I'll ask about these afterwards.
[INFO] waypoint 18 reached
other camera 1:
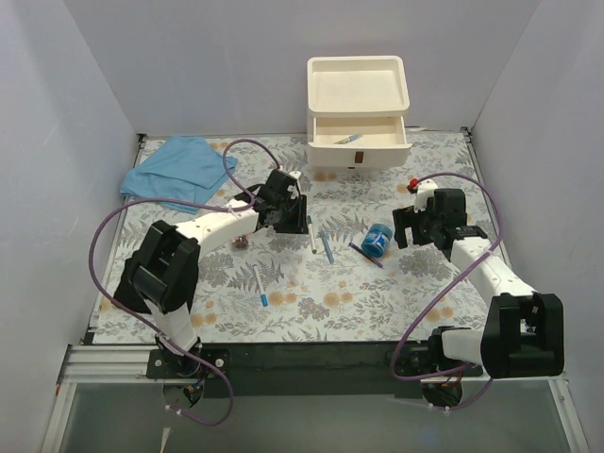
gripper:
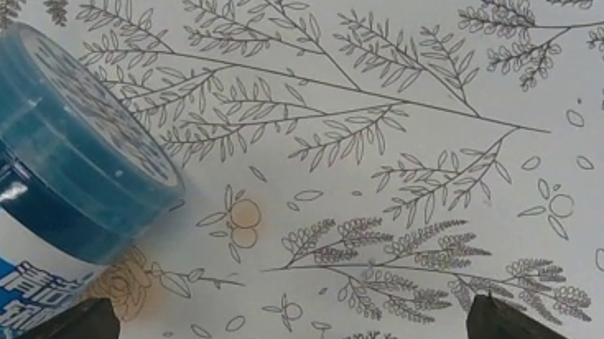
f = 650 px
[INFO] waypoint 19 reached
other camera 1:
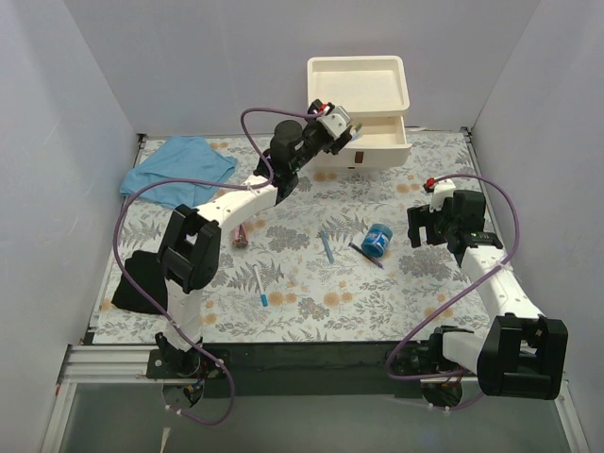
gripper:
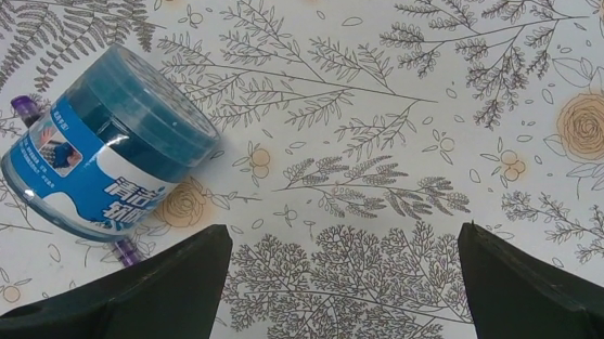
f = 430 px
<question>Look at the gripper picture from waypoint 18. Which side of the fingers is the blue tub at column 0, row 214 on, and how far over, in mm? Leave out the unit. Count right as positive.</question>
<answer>-69</answer>
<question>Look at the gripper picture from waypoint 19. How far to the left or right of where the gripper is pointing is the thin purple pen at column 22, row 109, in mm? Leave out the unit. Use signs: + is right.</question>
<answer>-175</answer>
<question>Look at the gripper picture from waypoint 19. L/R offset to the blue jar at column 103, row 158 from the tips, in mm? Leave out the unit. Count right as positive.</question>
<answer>-100</answer>
